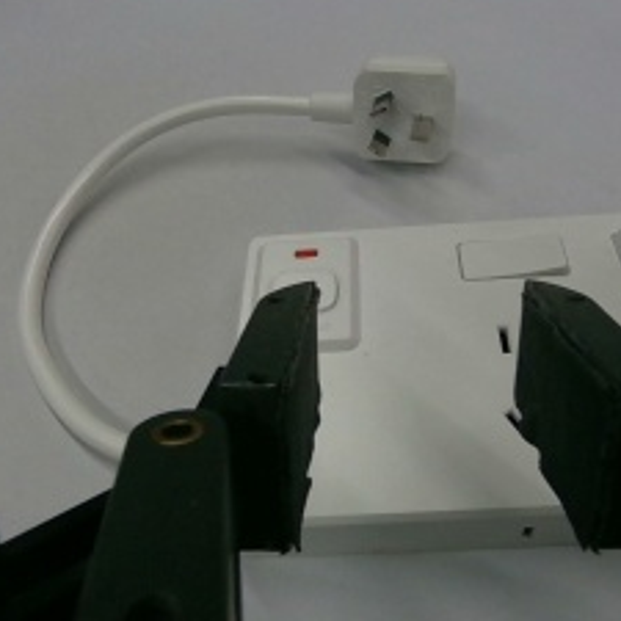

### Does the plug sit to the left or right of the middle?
right

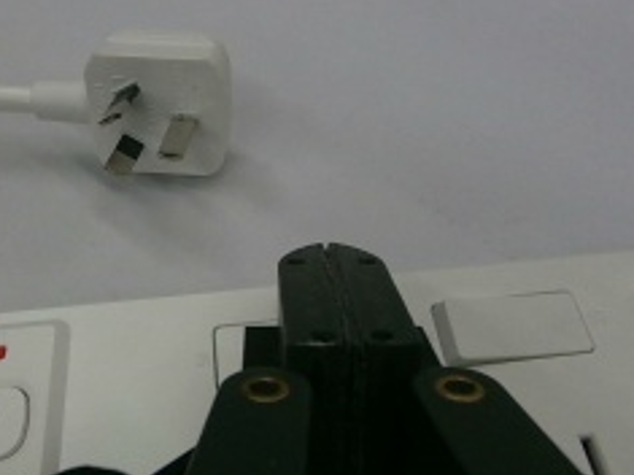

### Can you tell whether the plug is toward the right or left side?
left

